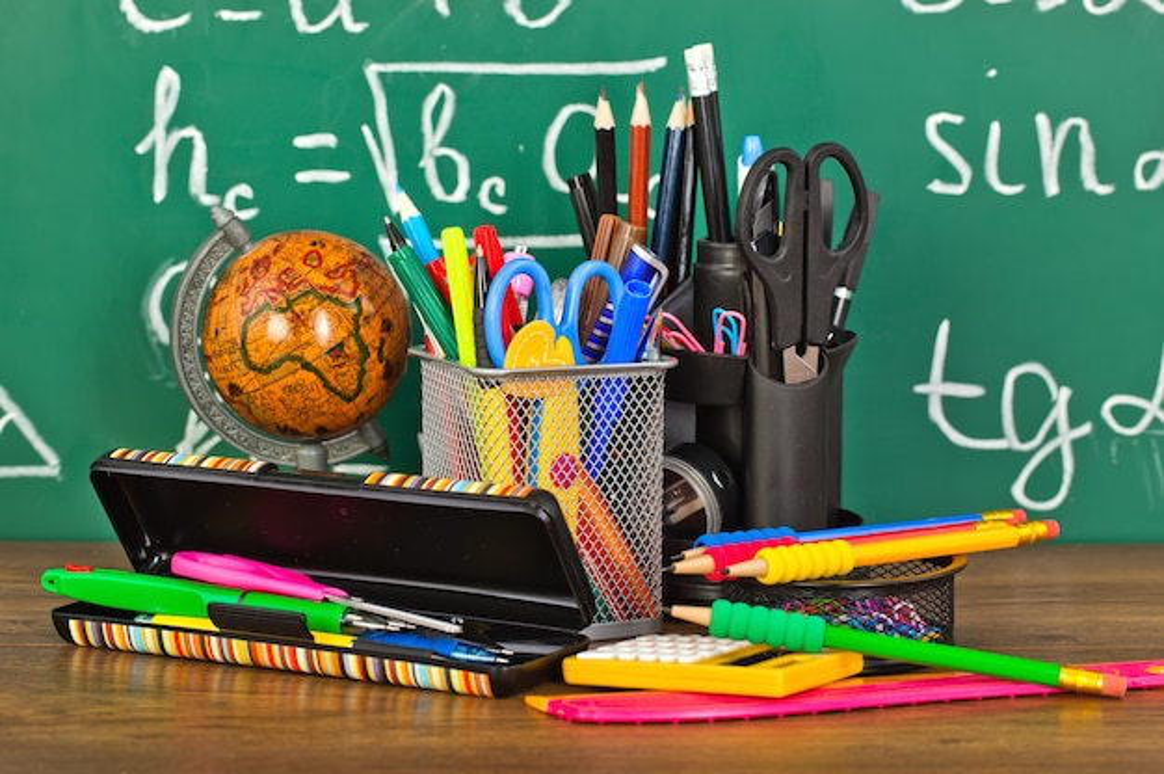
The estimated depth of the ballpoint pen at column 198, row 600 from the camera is 37.2 inches.
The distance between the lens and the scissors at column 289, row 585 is 37.1 inches.
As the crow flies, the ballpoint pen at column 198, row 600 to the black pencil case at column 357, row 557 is 2.7 inches.
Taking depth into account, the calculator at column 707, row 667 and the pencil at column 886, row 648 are 2.5 inches apart.
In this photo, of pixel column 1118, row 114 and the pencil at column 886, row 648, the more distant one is pixel column 1118, row 114.
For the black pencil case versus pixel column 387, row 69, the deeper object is pixel column 387, row 69.
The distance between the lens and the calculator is 34.1 inches.
